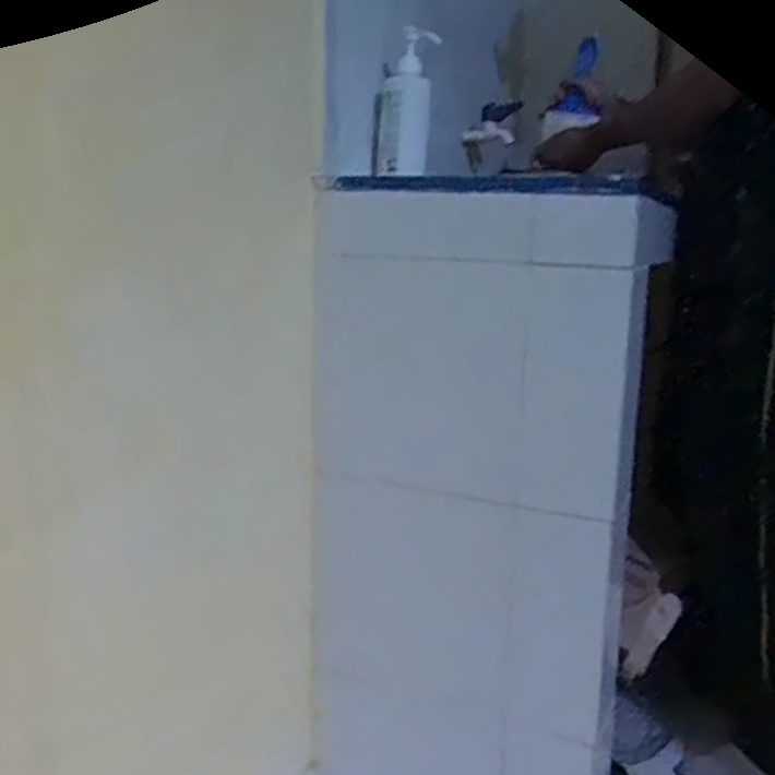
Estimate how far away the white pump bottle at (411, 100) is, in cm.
112.1
